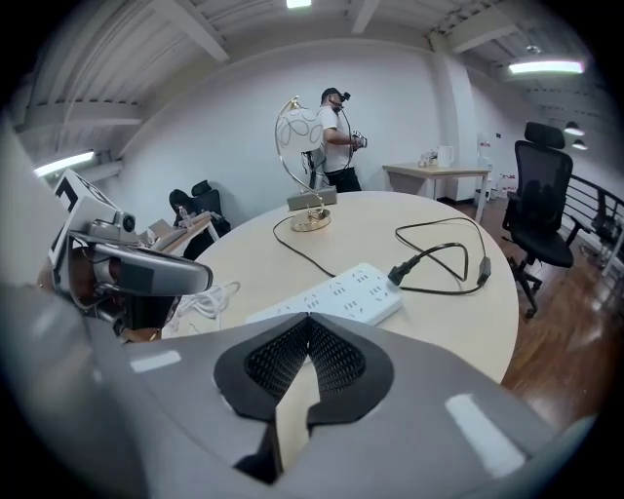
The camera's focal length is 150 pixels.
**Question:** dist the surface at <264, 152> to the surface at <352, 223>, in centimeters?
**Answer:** Close to 174.5 centimeters.

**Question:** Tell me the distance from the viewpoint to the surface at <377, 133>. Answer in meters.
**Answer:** I'd say 1.549 meters.

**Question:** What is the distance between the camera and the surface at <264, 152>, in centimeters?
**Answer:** Approximately 159.9 centimeters.

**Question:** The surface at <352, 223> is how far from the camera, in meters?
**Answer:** Looks like 0.449 meters.

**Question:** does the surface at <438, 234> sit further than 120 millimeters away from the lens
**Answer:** yep

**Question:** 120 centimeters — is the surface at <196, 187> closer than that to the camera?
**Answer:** nope

